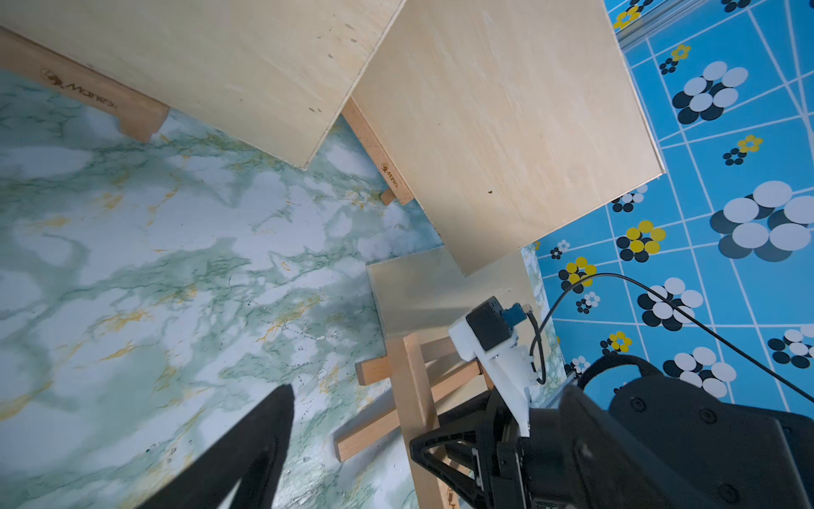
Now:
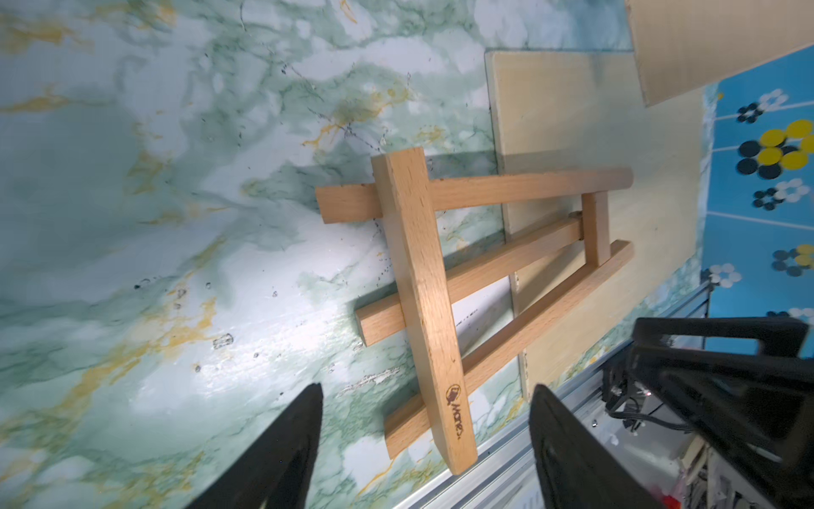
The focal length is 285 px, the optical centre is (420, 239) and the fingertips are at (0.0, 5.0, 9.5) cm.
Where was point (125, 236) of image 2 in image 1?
[147, 418]
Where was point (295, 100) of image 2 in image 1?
[254, 317]
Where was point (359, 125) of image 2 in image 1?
[290, 322]
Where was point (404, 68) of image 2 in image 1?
[317, 285]
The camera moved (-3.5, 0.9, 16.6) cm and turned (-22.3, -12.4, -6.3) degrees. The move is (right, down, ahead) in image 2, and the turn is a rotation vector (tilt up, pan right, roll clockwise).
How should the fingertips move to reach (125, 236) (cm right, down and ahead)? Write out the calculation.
Same point in image 1: (147, 418)
Lens distortion: small
With the camera's turn undone = (147, 418) rotated by (22.3, 12.4, 6.3) degrees = (261, 255)
Parallax in x = 261 − 125 = 136 px
Pixels from centre = 261 − 420 = -159 px
Depth = (focal length × move right − pixels from centre × move ahead) ÷ parallax = (285 × (-3.5) − (-159) × 16.6) ÷ 136 = (-997.5 − (-2639.4)) ÷ 136 = 1641.9 ÷ 136 = 12.1 cm
Right of the camera = (x − centre x) × depth ÷ focal length = (125 − 420) × 12.1 ÷ 285 = -12.5 cm
Down from the camera = (y − centre y) × depth ÷ focal length = (236 − 239) × 12.1 ÷ 285 = -0.1 cm
From the fingertips = (right, down, depth) − fingertips = (-12.5, -0.1, 12.1) − (0.0, 5.0, 9.5) = (-12.5, -5.1, 2.6) cm
Is that point where the fingertips would close? no
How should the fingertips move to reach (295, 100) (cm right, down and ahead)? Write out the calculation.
Same point in image 1: (254, 317)
Lens distortion: small, but non-square pixels can throw off triangulation
Depth by eye ≈ 15.4 cm
Right of the camera ≈ -6.8 cm
Down from the camera ≈ -7.1 cm
From the fingertips = (right, down, depth) − fingertips = (-6.8, -7.1, 15.4) − (0.0, 5.0, 9.5) = (-6.8, -12.1, 5.9) cm
Is that point where the fingertips would close? no
